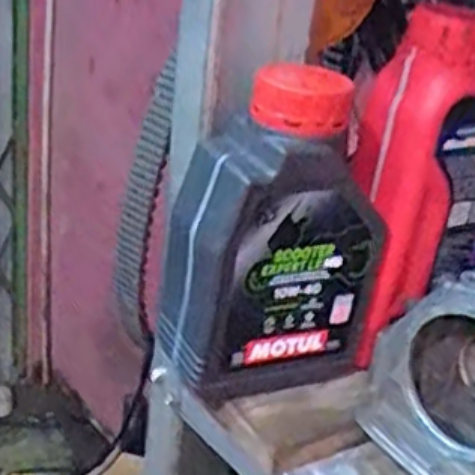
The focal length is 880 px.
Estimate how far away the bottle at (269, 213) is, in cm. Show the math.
Edges: (288, 62), (248, 396)
Real span ≈ 19.8 cm
Span in the image = √((288 - 248)² + (396 - 62)²) = 336 px
Depth = focal length · real span / span in the image = 880 · 19.8 / 336 = 51.9 cm
